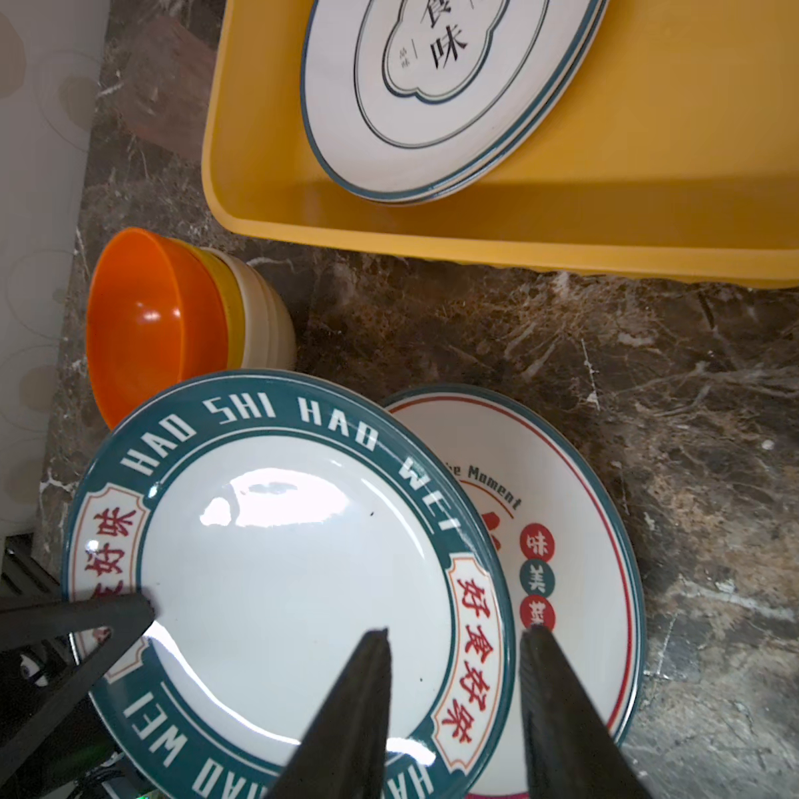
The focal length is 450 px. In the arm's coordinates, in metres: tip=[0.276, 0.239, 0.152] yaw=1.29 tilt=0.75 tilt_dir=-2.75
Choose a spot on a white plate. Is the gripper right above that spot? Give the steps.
White plate: pixel (552, 520)
Where the gripper would land: (592, 539)
Error right in the picture ≈ -0.021 m
Error up in the picture ≈ 0.004 m
Picture right, in the arm's axes = (cos(yaw), sin(yaw)) = (cos(1.29), sin(1.29)) = (0.277, 0.961)
Picture up, in the arm's axes = (-sin(yaw), cos(yaw)) = (-0.961, 0.277)
Move = error right · picture right + error up · picture up = -0.021 · (0.277, 0.961) + 0.004 · (-0.961, 0.277) = (-0.010, -0.019) m
New position = tip + move = (0.276, 0.239) + (-0.010, -0.019) = (0.266, 0.220) m
Distance to move = √((-0.010)² + (-0.019)²) = 0.021 m
Lined up (within 0.02 m)? 0.021 ≥ 0.02, so no
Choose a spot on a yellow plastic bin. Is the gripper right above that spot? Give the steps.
Yellow plastic bin: pixel (765, 142)
Where the gripper would land: (592, 539)
Error right in the picture ≈ 0.075 m
Error up in the picture ≈ 0.159 m
Picture right, in the arm's axes = (cos(yaw), sin(yaw)) = (cos(1.29), sin(1.29)) = (0.277, 0.961)
Picture up, in the arm's axes = (-sin(yaw), cos(yaw)) = (-0.961, 0.277)
Move = error right · picture right + error up · picture up = 0.075 · (0.277, 0.961) + 0.159 · (-0.961, 0.277) = (-0.132, 0.116) m
New position = tip + move = (0.276, 0.239) + (-0.132, 0.116) = (0.144, 0.355) m
Distance to move = √((-0.132)² + 0.116²) = 0.176 m
Lined up (within 0.02 m)? 0.176 ≥ 0.02, so no
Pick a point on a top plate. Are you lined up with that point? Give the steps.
Top plate: pixel (264, 503)
Where the gripper would land: (592, 539)
Error right in the picture ≈ -0.125 m
Error up in the picture ≈ 0.016 m
Picture right, in the arm's axes = (cos(yaw), sin(yaw)) = (cos(1.29), sin(1.29)) = (0.277, 0.961)
Picture up, in the arm's axes = (-sin(yaw), cos(yaw)) = (-0.961, 0.277)
Move = error right · picture right + error up · picture up = -0.125 · (0.277, 0.961) + 0.016 · (-0.961, 0.277) = (-0.050, -0.116) m
New position = tip + move = (0.276, 0.239) + (-0.050, -0.116) = (0.226, 0.123) m
Distance to move = √((-0.050)² + (-0.116)²) = 0.126 m
Lined up (within 0.02 m)? 0.126 ≥ 0.02, so no
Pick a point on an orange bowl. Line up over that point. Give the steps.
Orange bowl: pixel (157, 339)
Where the gripper would land: (592, 539)
Error right in the picture ≈ -0.261 m
Error up in the picture ≈ 0.104 m
Picture right, in the arm's axes = (cos(yaw), sin(yaw)) = (cos(1.29), sin(1.29)) = (0.277, 0.961)
Picture up, in the arm's axes = (-sin(yaw), cos(yaw)) = (-0.961, 0.277)
Move = error right · picture right + error up · picture up = -0.261 · (0.277, 0.961) + 0.104 · (-0.961, 0.277) = (-0.172, -0.222) m
New position = tip + move = (0.276, 0.239) + (-0.172, -0.222) = (0.104, 0.017) m
Distance to move = √((-0.172)² + (-0.222)²) = 0.281 m
Lined up before moving (within 0.02 m)? 0.281 ≥ 0.02, so no
